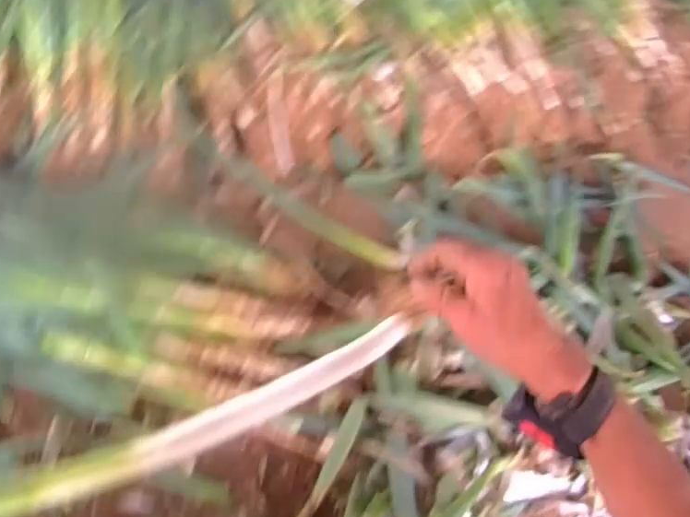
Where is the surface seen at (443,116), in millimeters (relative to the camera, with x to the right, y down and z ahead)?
(242, -328, 1297)

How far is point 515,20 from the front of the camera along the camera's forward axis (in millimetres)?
1427

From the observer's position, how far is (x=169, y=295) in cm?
87.9

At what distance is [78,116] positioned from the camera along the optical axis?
103.2 cm

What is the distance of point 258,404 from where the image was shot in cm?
41.5

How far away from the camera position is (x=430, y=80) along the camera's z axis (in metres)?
1.293

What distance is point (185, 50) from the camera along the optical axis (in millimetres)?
1241

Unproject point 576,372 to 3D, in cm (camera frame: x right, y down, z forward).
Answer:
(16.7, 7.5, 37.0)

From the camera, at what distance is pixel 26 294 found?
0.818 meters

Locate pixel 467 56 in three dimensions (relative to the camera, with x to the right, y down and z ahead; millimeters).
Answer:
(333, -506, 1363)

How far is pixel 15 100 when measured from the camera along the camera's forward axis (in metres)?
1.055

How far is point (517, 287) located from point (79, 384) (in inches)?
28.13

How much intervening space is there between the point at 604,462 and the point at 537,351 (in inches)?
3.73

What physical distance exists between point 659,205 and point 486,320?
3.483 feet

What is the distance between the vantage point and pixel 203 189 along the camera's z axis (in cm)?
109.9
